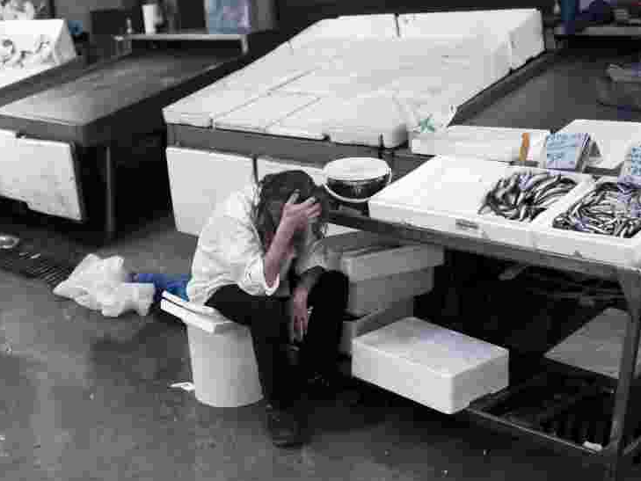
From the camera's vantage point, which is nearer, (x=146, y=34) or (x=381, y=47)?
(x=381, y=47)

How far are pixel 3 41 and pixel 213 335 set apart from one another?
4.16m

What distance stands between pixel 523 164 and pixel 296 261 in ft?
2.70

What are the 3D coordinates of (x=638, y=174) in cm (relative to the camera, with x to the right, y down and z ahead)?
(91, -19, 236)

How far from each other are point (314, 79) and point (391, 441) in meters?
1.98

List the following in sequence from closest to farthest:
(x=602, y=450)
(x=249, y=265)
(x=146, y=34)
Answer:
(x=602, y=450), (x=249, y=265), (x=146, y=34)

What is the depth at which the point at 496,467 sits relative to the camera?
8.39 ft

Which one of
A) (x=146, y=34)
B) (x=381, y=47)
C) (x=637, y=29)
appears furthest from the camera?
(x=146, y=34)

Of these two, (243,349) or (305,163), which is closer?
(243,349)

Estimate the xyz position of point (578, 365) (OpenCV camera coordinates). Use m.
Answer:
(0.83, 0.40, 2.68)

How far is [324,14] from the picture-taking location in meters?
5.01

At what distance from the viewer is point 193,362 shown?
2.98m

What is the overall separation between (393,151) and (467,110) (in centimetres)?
35

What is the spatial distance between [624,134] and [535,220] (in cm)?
61

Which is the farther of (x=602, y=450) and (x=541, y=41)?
(x=541, y=41)

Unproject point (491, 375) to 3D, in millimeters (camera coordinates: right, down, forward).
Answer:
(520, 413, 2534)

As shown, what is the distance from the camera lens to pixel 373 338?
8.93ft

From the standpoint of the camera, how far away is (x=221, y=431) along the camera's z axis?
2.83m

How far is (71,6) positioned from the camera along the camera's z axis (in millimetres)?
6570

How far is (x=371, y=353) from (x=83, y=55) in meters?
4.04

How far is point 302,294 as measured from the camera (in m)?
2.70

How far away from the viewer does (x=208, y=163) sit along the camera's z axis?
4.07m

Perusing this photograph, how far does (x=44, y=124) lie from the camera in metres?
4.67
